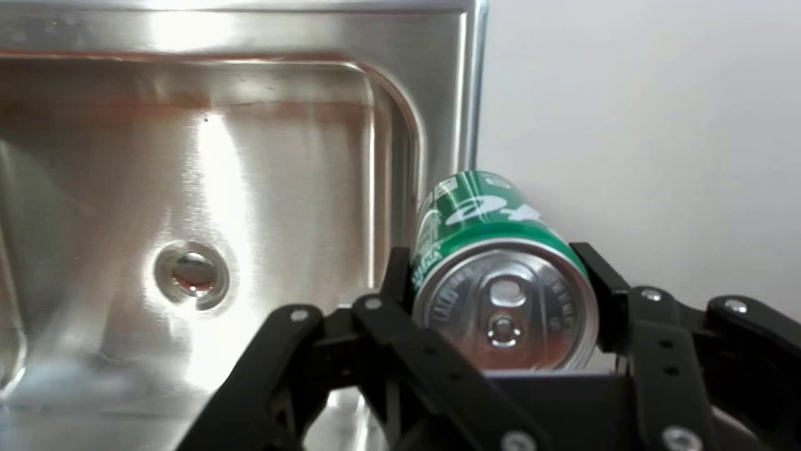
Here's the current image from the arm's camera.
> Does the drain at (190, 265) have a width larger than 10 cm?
no
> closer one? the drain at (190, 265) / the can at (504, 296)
the can
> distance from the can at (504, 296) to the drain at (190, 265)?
approximately 33.5 cm
